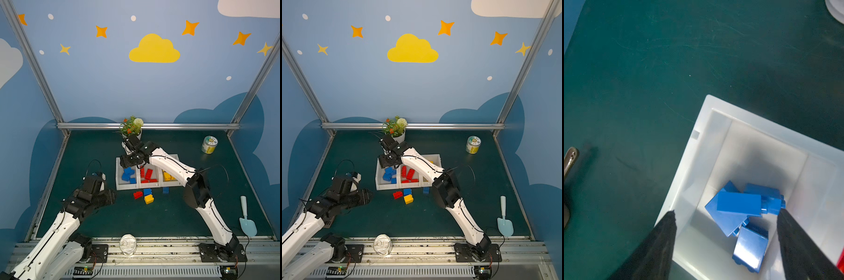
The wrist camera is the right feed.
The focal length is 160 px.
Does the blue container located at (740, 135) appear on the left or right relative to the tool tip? right
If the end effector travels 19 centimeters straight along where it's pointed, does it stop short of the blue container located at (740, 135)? Nope
